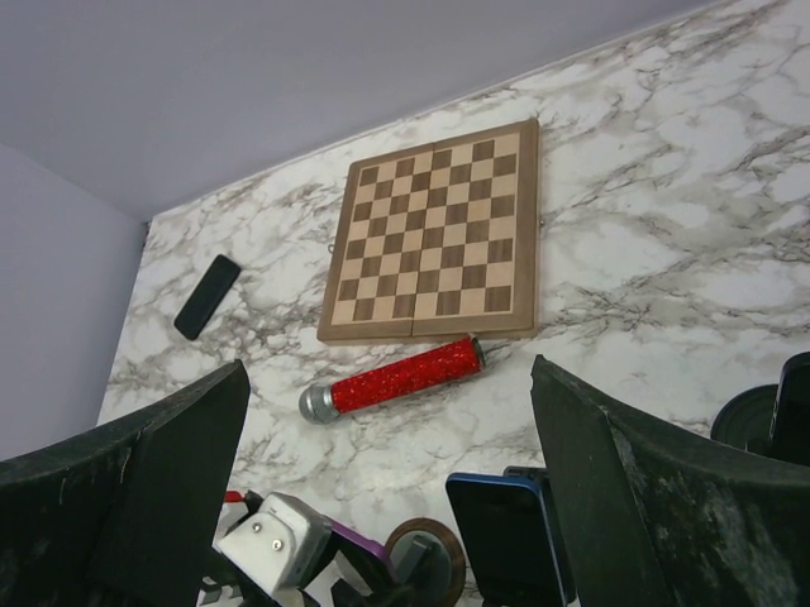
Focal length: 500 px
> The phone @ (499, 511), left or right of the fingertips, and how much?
Right by 2.9 inches.
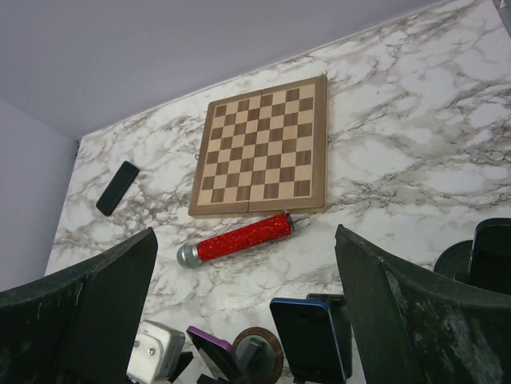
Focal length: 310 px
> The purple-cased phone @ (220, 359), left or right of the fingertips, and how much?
Left by 1.6 inches.
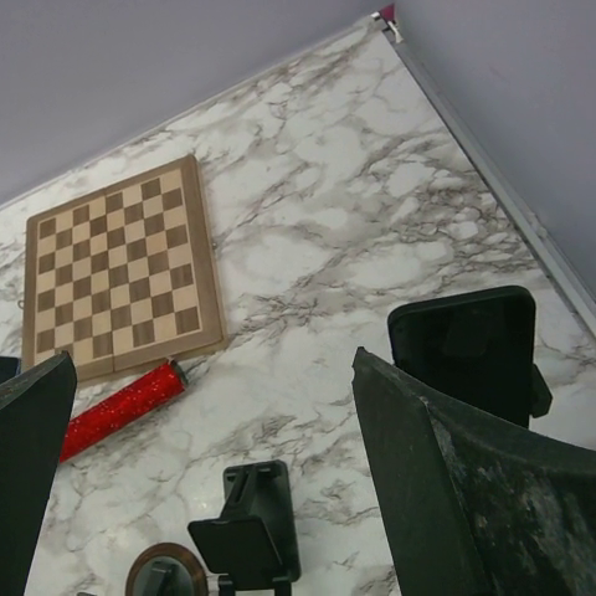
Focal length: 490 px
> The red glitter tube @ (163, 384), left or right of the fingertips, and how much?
Left by 2.8 inches.
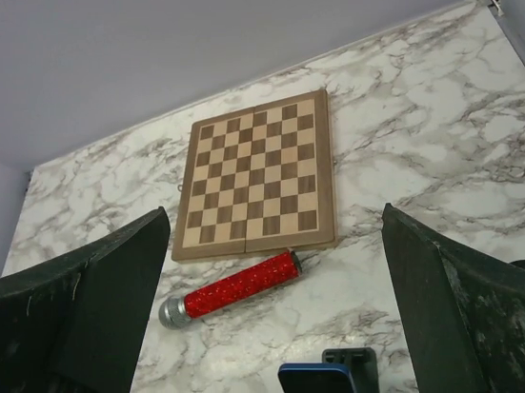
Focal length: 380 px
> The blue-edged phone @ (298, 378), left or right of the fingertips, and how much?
Right by 0.6 inches.
